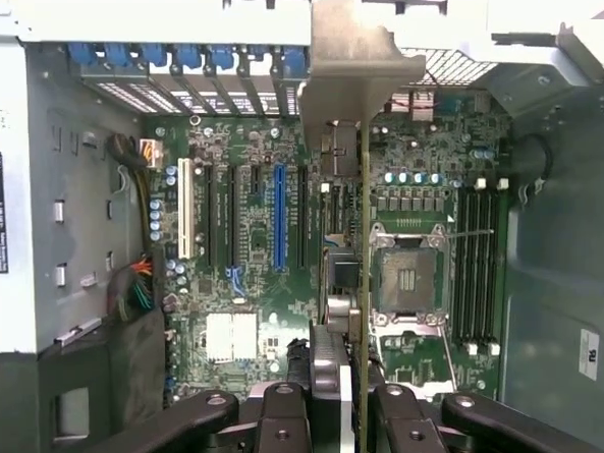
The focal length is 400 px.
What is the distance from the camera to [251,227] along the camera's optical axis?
0.360 meters

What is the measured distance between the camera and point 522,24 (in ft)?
0.723

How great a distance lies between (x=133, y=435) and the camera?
0.083 meters

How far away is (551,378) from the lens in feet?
0.948

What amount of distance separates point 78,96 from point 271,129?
0.152 m

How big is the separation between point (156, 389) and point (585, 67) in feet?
1.214

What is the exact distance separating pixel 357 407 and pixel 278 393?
0.024 m

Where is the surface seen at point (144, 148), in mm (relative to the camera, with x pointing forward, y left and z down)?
(331, 129, -64)

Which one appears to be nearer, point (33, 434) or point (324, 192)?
point (33, 434)

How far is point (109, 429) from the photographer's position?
0.817 ft

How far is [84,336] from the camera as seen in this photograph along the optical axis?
0.257 m

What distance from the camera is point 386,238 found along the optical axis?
14.02 inches

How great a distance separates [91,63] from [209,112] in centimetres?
11.3

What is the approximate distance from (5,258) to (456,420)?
23.2 cm

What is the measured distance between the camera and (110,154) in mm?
296

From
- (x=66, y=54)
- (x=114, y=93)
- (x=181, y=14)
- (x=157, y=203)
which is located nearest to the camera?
(x=181, y=14)

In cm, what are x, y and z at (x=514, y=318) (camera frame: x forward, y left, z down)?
(34.7, -18.9, 8.1)

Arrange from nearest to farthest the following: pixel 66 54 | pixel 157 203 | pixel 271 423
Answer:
1. pixel 271 423
2. pixel 66 54
3. pixel 157 203

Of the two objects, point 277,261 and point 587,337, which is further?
point 277,261

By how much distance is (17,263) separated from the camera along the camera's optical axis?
21.5 cm

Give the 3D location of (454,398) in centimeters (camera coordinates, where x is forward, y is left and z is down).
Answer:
(10.0, -3.9, 4.4)

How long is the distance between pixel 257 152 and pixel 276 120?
0.107ft

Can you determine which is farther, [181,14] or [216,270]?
[216,270]
